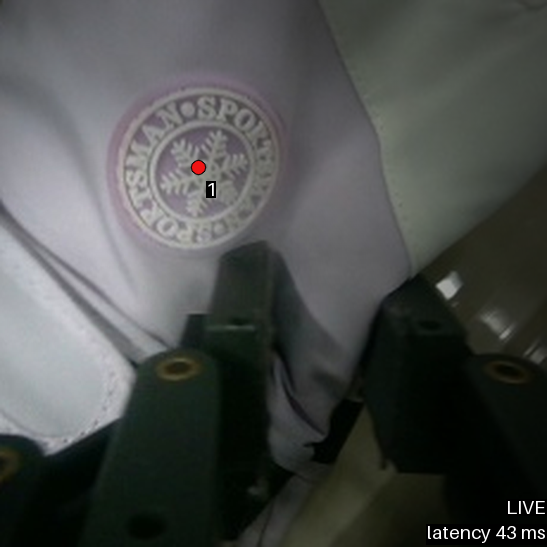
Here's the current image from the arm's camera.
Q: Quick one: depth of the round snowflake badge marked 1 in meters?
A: 0.083 metres
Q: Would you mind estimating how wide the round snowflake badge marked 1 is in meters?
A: 0.027 metres
